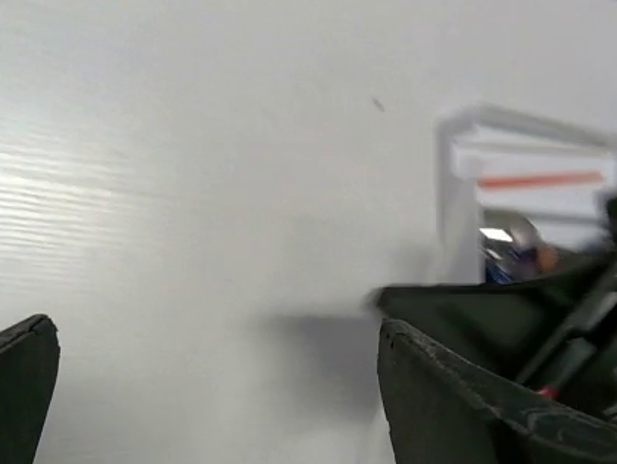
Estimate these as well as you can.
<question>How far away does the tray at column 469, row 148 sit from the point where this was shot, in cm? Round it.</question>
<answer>It's about 51 centimeters away.</answer>
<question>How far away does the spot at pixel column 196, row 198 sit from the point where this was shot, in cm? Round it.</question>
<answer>It's about 37 centimeters away.</answer>
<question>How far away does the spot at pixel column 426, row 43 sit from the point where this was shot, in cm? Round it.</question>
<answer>It's about 49 centimeters away.</answer>
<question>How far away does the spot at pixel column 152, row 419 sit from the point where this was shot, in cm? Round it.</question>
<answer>It's about 34 centimeters away.</answer>
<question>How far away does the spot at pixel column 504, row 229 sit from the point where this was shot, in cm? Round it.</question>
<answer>It's about 52 centimeters away.</answer>
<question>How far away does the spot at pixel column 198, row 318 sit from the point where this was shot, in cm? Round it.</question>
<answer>It's about 36 centimeters away.</answer>
